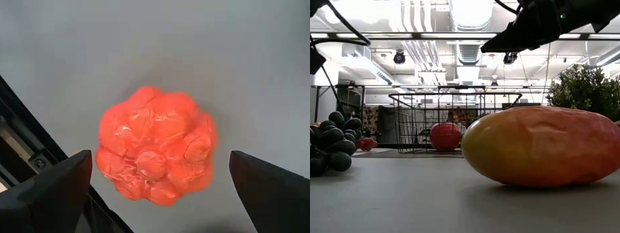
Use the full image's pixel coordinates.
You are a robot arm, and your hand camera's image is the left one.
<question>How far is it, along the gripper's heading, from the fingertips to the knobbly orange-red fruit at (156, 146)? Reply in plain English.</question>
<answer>Roughly 0.3 inches ahead of the tips.</answer>
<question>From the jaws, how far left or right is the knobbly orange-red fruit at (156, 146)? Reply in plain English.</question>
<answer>Just about 0.1 inches left.</answer>
